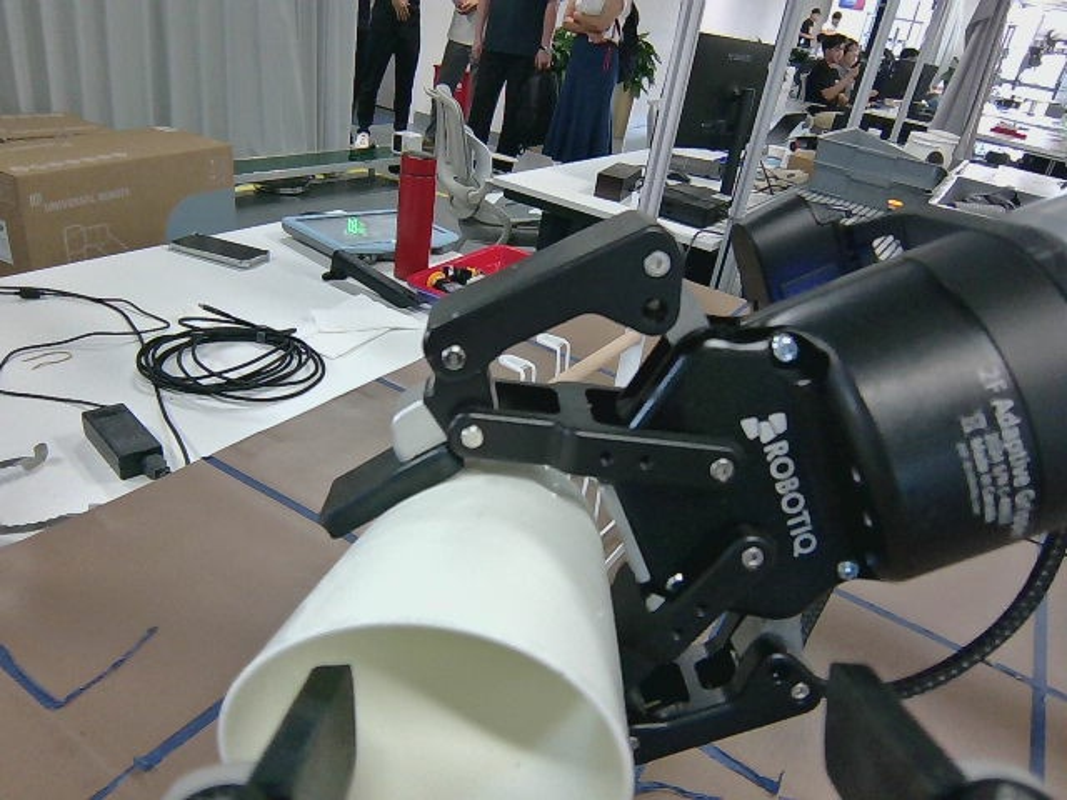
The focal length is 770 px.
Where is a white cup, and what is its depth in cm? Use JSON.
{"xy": [464, 609], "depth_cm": 12.9}
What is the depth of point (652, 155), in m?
1.341
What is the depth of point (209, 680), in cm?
51.8
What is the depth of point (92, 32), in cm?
326.9
